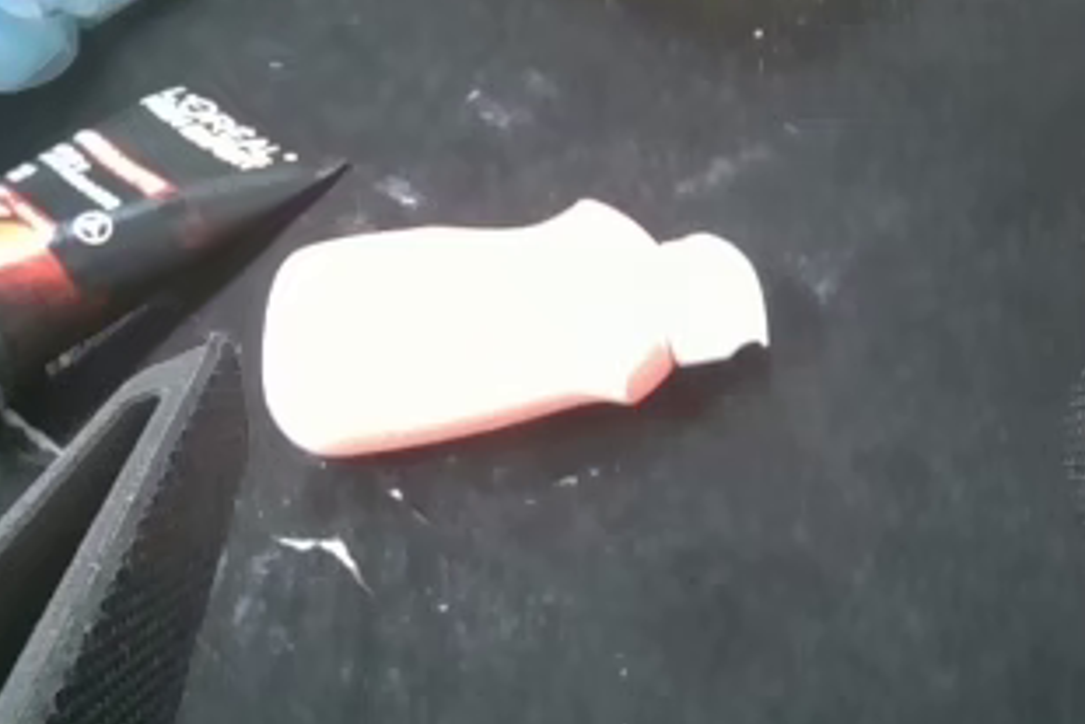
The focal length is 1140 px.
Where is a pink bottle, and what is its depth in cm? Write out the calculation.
Pixel: (449, 330)
Edges: (263, 360), (758, 284)
Size in pixels = sqrt((758 - 263)^2 + (360 - 284)^2) = 501 px
Physical size ≈ 11.8 cm
Depth = focal length * physical size / size in pixels = 1140 * 11.8 / 501 = 26.9 cm
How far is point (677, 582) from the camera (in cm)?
24.8
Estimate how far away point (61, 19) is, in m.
0.365
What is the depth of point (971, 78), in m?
0.283
